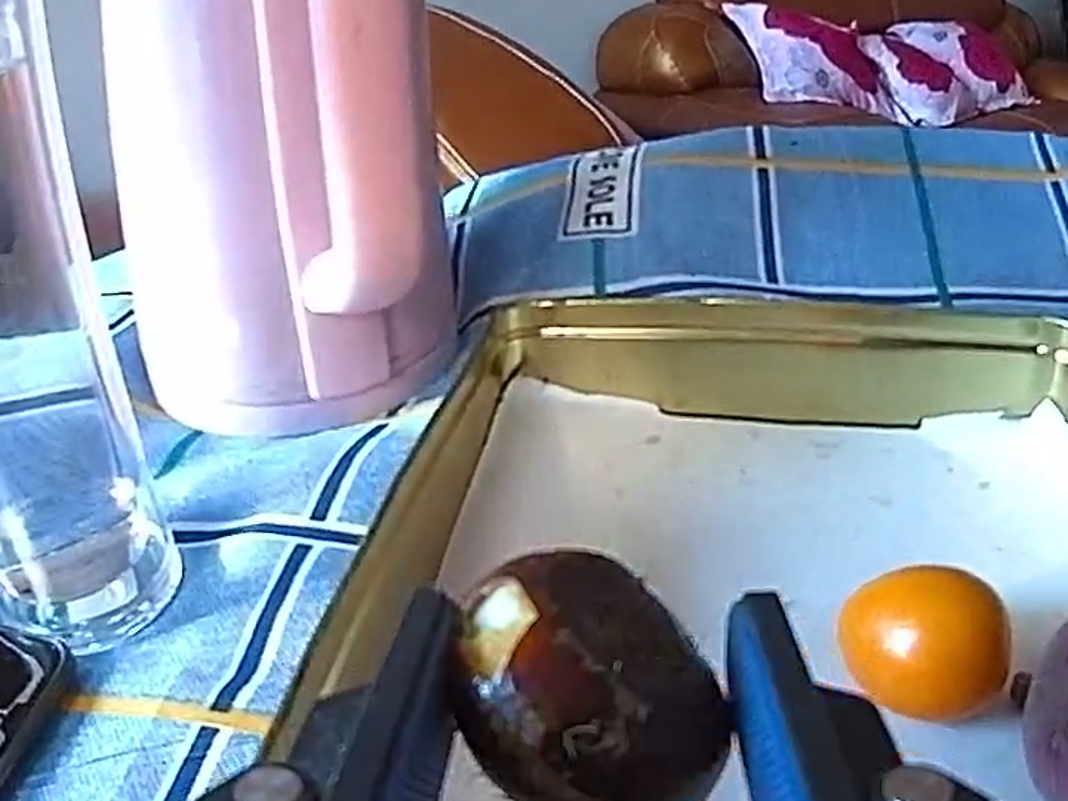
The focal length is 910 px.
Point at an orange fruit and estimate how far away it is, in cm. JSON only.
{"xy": [925, 641], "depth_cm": 17.9}
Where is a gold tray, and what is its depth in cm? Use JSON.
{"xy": [384, 520], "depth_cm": 19.4}
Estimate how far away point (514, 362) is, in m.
0.301
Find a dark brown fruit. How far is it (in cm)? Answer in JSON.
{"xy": [599, 698], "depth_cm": 9.9}
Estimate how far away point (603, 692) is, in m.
0.099
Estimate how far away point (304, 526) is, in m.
0.276
